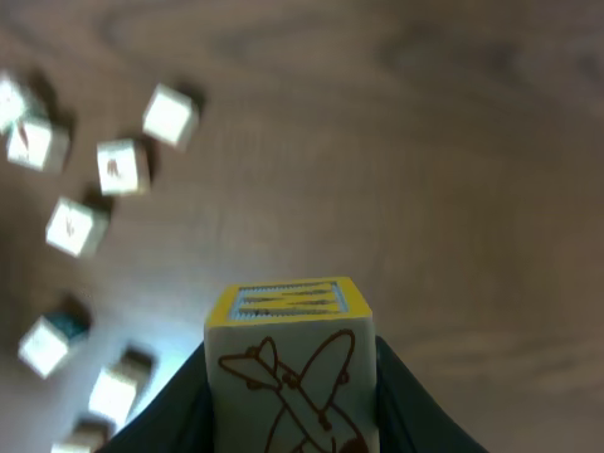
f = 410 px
Distance from camera to the point at (486, 339): does it exceed 70 centimeters? Write 1 for yes and 0 for no. 0
How far is the point at (210, 339) from me, looking through this camera in cm? A rough figure will do. 7
Need depth of the point at (310, 234) from the camera. (in cm) A rough figure will do. 34
